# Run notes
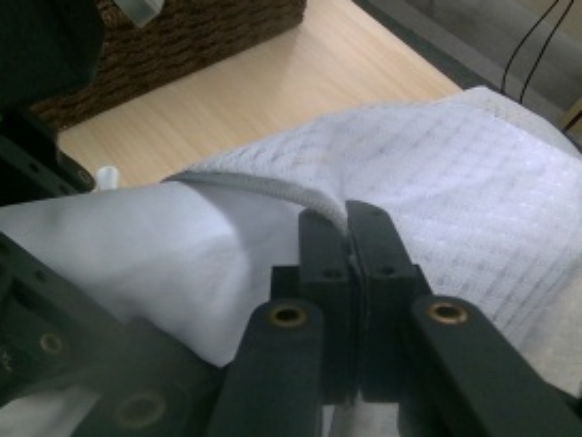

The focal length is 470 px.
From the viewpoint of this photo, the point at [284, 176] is 4.7 inches away.
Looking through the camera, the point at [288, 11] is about 15.2 inches away.
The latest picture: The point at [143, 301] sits 4.9 inches from the camera.
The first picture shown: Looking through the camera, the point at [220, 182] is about 5.0 inches away.
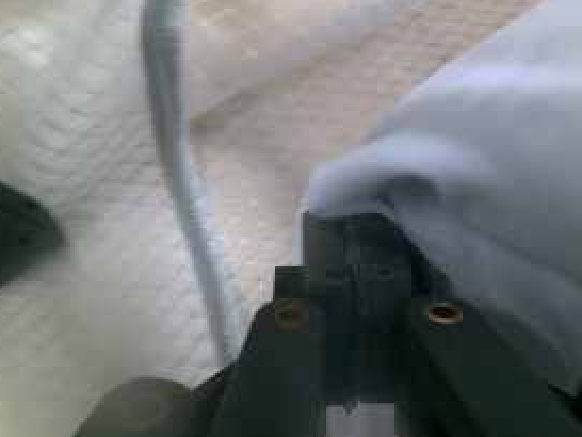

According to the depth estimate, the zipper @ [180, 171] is 5.5 inches from the camera.
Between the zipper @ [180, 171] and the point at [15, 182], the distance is 1.9 inches.
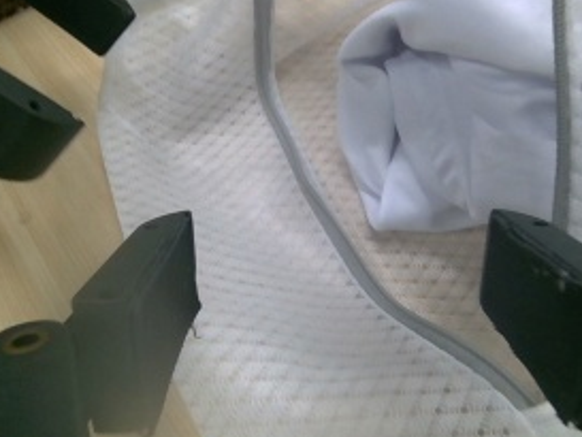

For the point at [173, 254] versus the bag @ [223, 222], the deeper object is the bag @ [223, 222].
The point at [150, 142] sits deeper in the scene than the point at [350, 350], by 2.4 inches.
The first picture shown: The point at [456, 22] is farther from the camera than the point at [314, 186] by 57.3 inches.
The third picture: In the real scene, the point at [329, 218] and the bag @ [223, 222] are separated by 1.8 inches, point to point.
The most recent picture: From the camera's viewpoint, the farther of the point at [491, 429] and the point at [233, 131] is the point at [233, 131].
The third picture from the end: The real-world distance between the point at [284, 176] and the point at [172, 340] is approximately 1.9 inches.
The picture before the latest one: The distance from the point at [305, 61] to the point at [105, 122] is 2.7 inches.
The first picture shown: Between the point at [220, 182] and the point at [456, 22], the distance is 66.7 inches.
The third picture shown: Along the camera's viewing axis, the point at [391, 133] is 7.0 inches out.
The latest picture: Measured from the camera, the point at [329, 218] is 7.7 inches away.
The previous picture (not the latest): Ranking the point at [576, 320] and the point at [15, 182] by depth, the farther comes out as the point at [15, 182].
